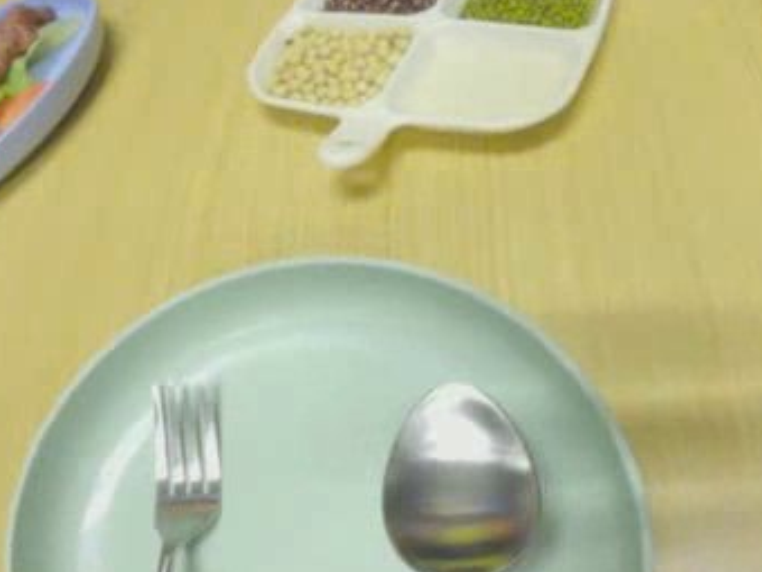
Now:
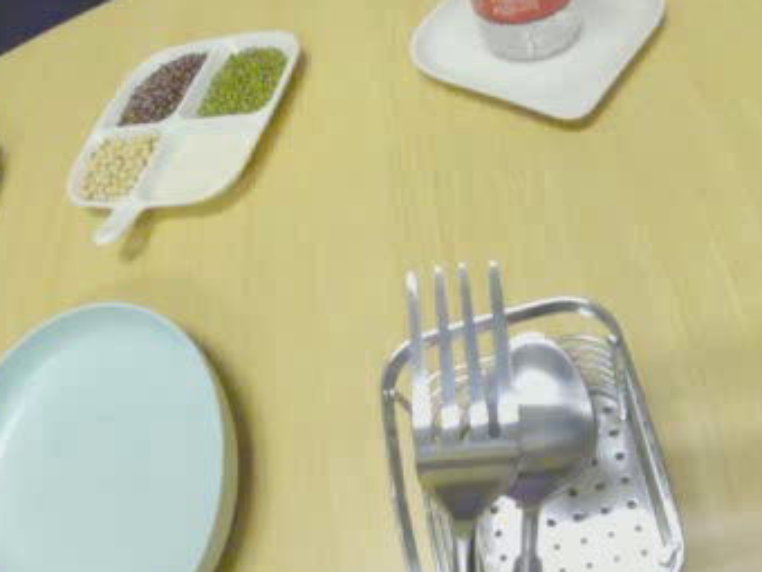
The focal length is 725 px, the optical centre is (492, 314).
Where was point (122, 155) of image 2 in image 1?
[342, 50]
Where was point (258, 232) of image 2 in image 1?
[588, 190]
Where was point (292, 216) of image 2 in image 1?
[652, 179]
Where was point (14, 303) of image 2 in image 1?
[133, 236]
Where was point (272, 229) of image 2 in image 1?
[622, 193]
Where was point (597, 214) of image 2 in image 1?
out of view
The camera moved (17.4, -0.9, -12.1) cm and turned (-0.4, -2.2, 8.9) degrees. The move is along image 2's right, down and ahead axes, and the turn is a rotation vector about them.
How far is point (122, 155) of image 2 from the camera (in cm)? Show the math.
Match in image 1: (342, 50)
Lens distortion: too large to triangulate
Estimated depth ≈ 43.8 cm
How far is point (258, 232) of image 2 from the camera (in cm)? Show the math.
Match in image 1: (588, 190)
Lens distortion: too large to triangulate
Estimated depth ≈ 39.1 cm
